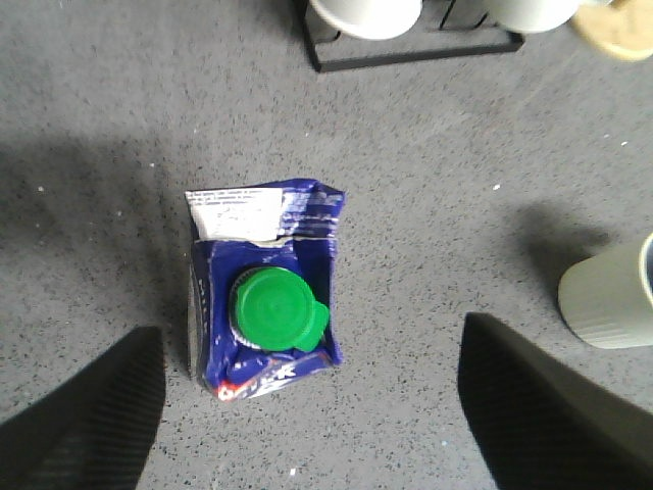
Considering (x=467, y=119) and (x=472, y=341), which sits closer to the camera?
(x=472, y=341)

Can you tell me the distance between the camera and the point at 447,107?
49.6 cm

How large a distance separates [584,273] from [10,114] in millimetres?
474

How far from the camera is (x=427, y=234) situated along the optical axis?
0.445 metres

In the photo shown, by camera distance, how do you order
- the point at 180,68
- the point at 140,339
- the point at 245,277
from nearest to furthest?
the point at 140,339, the point at 245,277, the point at 180,68

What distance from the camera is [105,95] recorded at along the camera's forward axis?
41.9 centimetres

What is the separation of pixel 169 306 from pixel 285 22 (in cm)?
28.9

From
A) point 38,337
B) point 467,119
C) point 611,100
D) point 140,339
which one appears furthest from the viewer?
point 611,100

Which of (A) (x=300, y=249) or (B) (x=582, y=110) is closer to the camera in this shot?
(A) (x=300, y=249)

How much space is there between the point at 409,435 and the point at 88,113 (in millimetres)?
360

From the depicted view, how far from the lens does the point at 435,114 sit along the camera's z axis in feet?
1.607

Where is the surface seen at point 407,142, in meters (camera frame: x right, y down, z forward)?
(0.076, -0.075, 0.472)

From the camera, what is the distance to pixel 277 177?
43.1 cm

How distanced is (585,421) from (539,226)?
0.434 metres

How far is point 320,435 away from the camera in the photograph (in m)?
0.370

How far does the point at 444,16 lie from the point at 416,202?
21.5 centimetres

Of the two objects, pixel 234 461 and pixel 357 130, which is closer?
pixel 234 461

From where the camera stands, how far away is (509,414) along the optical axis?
88 mm

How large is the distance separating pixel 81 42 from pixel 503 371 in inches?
17.89

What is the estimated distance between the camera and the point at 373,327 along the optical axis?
0.406 m

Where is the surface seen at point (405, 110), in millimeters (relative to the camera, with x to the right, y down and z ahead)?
(76, -108, 484)

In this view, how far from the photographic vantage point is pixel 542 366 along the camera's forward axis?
0.084 meters

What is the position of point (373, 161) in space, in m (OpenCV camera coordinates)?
(0.043, -0.055, 0.458)
